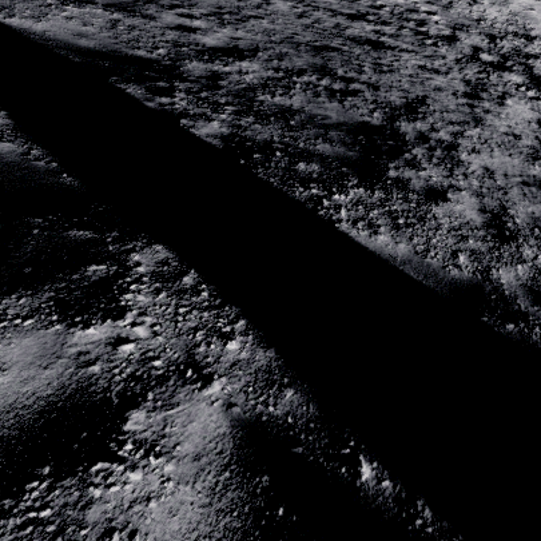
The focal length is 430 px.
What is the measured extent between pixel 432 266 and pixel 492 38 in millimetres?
17841

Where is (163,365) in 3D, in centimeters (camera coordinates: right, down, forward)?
(-60, 53, 244)

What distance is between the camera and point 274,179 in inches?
200

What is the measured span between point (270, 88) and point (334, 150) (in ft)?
6.84

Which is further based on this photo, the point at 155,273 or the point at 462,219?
the point at 462,219

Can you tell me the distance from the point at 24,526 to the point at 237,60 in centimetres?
802

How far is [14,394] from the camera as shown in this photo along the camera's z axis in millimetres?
1975

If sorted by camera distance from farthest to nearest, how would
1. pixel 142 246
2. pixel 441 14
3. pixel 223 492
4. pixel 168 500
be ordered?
1. pixel 441 14
2. pixel 142 246
3. pixel 223 492
4. pixel 168 500

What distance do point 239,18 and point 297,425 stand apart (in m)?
10.1

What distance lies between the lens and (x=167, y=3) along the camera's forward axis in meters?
8.96

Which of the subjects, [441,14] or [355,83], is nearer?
[355,83]

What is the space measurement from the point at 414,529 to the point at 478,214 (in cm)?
531

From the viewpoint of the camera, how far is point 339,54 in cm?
1034

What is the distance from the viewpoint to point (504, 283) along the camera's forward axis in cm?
518

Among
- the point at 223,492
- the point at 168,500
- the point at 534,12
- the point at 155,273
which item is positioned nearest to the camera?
the point at 168,500

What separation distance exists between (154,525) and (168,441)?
376mm

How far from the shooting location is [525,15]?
21872 mm

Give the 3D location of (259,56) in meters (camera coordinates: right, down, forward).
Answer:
(-0.21, -4.33, 8.49)

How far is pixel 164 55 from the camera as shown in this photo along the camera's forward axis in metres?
7.07

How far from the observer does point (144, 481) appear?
6.31ft

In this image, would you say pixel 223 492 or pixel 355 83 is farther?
pixel 355 83

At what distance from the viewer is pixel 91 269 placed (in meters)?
2.81

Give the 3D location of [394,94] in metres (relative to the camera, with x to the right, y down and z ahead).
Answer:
(2.81, -3.98, 9.45)
